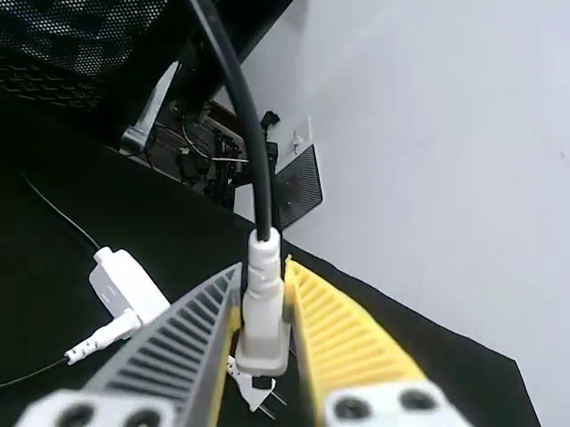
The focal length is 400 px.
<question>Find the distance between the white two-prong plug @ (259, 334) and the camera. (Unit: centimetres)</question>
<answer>11.7 centimetres.</answer>
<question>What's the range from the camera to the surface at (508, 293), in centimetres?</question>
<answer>76.9 centimetres.</answer>
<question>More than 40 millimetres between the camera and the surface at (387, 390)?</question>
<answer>Yes.</answer>
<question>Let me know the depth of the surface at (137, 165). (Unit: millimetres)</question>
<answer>341 millimetres.</answer>
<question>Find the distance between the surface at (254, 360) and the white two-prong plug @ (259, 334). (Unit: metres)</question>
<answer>0.009 metres.</answer>
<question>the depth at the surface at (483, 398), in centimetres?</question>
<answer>51.5 centimetres.</answer>
